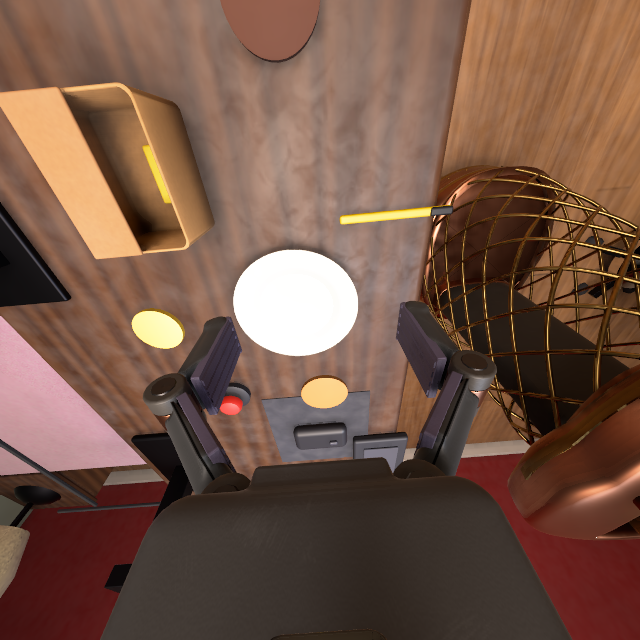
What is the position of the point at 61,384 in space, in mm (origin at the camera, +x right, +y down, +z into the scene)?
(-873, 218, 832)

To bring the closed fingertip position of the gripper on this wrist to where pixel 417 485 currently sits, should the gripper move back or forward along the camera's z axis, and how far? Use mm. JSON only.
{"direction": "back", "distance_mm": 86}

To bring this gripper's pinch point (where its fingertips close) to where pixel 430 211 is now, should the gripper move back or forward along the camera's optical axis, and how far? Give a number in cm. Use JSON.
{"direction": "forward", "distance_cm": 18.9}

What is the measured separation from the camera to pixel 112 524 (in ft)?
6.20

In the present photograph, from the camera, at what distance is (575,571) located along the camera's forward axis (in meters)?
1.50

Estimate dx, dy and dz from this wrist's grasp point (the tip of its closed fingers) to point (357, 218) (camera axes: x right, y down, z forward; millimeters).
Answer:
(51, -140, 191)

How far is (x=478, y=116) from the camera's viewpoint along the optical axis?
0.86 metres

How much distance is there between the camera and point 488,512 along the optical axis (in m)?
0.04

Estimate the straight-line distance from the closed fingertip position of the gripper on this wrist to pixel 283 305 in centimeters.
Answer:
27.4

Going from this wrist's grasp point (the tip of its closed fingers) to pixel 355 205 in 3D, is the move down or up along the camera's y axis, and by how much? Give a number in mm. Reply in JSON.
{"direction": "up", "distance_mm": 156}

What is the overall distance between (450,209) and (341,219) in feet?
0.47

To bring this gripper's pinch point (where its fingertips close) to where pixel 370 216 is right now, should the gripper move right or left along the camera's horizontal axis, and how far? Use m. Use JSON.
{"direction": "right", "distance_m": 0.068}

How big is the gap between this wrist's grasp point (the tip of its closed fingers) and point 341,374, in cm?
38.9

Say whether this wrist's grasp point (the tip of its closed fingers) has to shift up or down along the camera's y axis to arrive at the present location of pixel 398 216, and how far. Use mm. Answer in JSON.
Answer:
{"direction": "up", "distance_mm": 143}

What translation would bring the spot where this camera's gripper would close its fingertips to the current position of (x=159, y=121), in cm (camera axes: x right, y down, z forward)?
(-14.3, -18.4, 8.6)

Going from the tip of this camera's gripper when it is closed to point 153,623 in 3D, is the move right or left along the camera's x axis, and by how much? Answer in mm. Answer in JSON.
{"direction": "left", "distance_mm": 23}

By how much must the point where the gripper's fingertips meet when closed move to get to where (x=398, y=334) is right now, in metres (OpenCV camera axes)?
(0.046, 0.003, 0.002)

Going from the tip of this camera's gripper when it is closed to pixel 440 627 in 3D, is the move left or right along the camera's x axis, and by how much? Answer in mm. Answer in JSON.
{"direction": "right", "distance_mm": 18}
